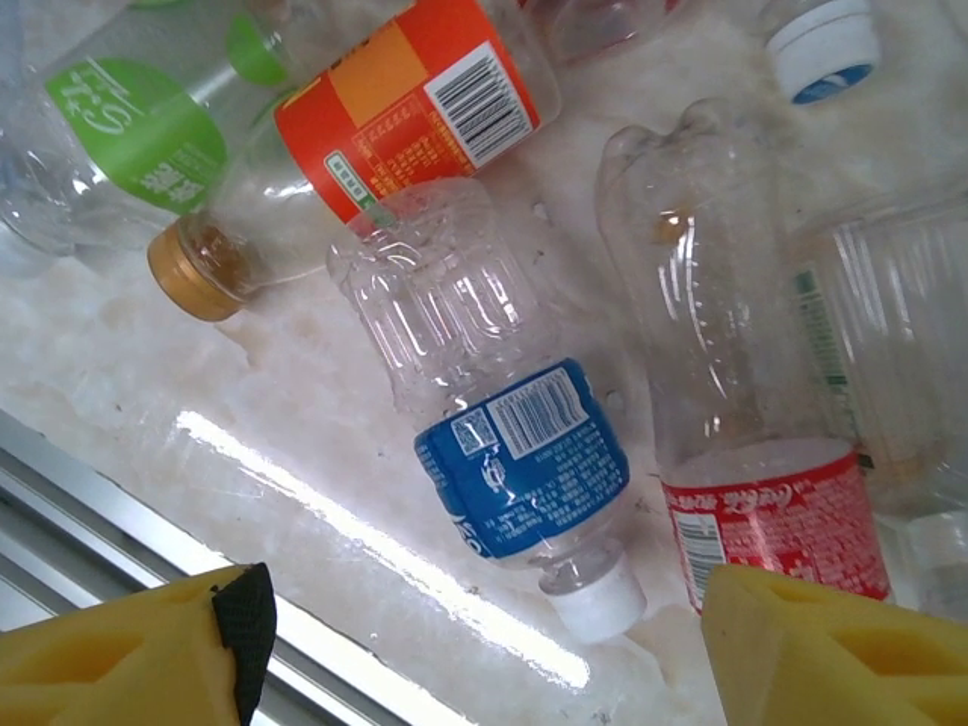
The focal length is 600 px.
(1) If I nudge the red-labelled bottle at pixel [757, 515] away from the blue-labelled bottle at pixel [505, 439], which way does it travel in the photo, right or left?
Solution: Right
(2) From which side should air be blown at the red-labelled bottle at pixel [757, 515] to move it toward the photo's middle, left or right?
Solution: Right
